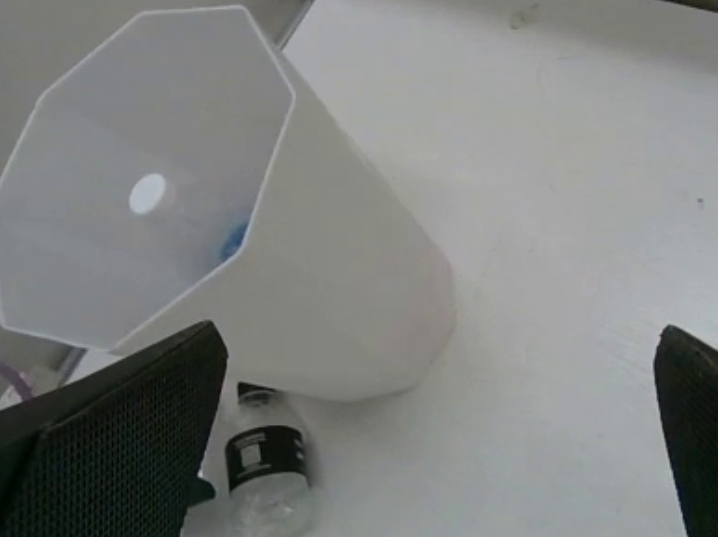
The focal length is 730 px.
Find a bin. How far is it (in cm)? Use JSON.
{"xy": [346, 268], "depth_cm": 44.4}
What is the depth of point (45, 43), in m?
0.688
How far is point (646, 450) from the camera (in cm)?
52.0
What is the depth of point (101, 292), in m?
0.465
